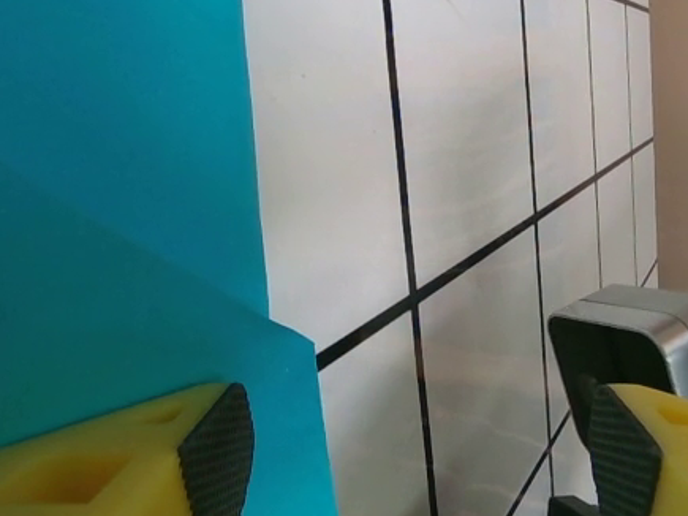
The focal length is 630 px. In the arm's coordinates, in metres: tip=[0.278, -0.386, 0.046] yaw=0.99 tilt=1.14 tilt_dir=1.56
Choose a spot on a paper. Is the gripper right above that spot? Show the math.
Paper: at (67, 197)
Where the gripper would land: (284, 388)
Offset right in the image ≈ -0.036 m
Offset up in the image ≈ 0.031 m
Image right, in the arm's axes = (cos(yaw), sin(yaw)) = (cos(0.99), sin(0.99)) = (0.549, 0.836)
Image up, in the arm's axes = (-sin(yaw), cos(yaw)) = (-0.836, 0.549)
Move = offset right × image right + offset up × image up = -0.036 × (0.549, 0.836) + 0.031 × (-0.836, 0.549) = (-0.046, -0.013) m
Target = tip + move = (0.278, -0.386) + (-0.046, -0.013) = (0.232, -0.399) m
Distance to move = √((-0.046)² + (-0.013)²) = 0.048 m
Lined up (within 0.02 m)? 0.048 ≥ 0.02, so no
